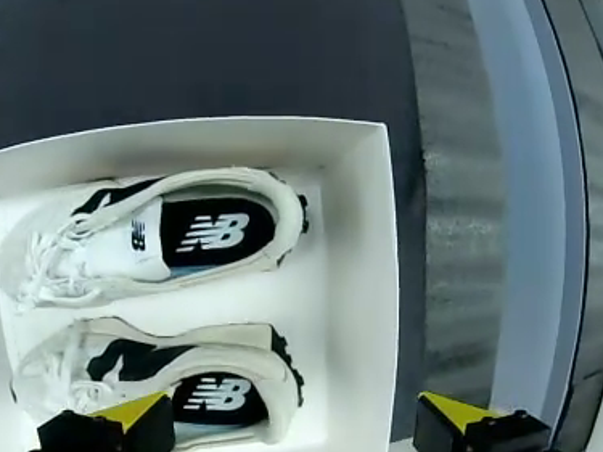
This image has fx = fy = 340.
The spot at pixel (95, 63) is more remote from the camera than the spot at pixel (89, 211) by 68 millimetres.
The spot at pixel (521, 161) appears at a camera distance of 415 millimetres.
Relative to the spot at pixel (153, 446), the spot at pixel (370, 201) is further back by 139 millimetres.
Seen from the camera, the spot at pixel (407, 266) lies at a depth of 351 millimetres.
The estimated depth of the spot at pixel (394, 341) from the camera is 193 millimetres.
A straight line from the spot at pixel (521, 161) to the spot at pixel (95, 63) would be 559 millimetres long.
